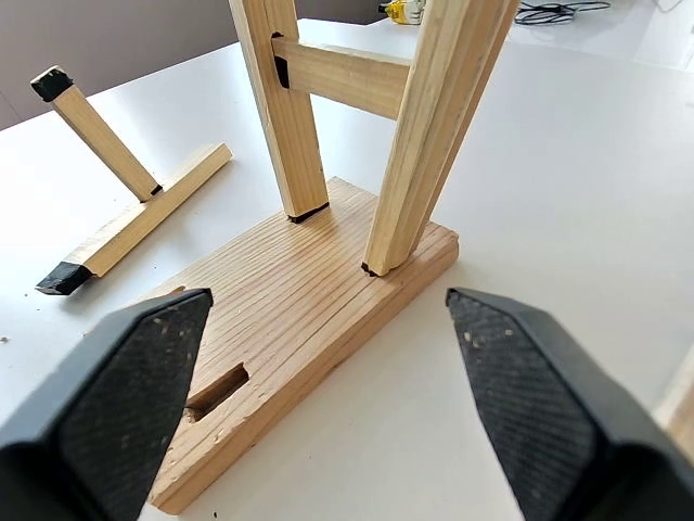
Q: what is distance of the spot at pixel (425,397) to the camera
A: 0.181 m
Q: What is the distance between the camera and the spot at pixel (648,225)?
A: 0.237 m
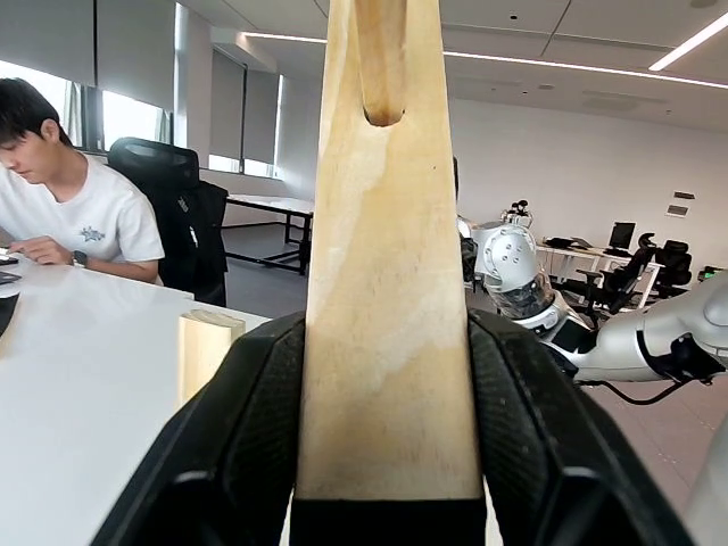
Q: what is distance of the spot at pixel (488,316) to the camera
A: 0.083 m
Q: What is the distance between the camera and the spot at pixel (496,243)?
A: 0.346 m
